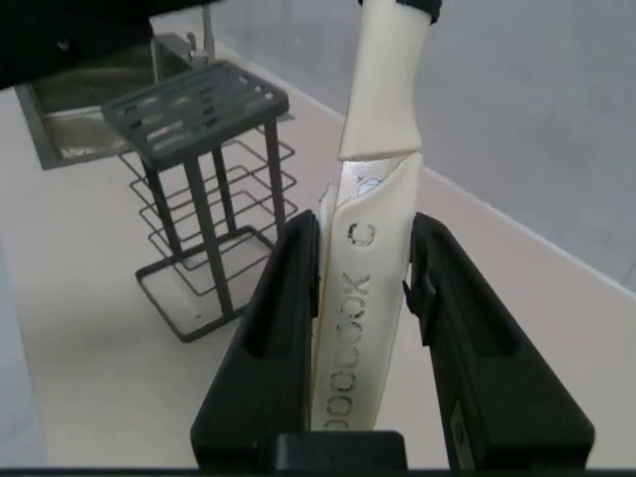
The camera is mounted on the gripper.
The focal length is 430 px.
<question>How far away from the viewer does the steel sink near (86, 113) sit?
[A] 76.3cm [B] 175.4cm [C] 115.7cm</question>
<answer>[A] 76.3cm</answer>
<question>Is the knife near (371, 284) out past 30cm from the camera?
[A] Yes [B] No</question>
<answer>[B] No</answer>
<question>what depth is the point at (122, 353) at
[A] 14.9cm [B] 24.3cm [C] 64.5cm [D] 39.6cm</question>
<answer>[D] 39.6cm</answer>
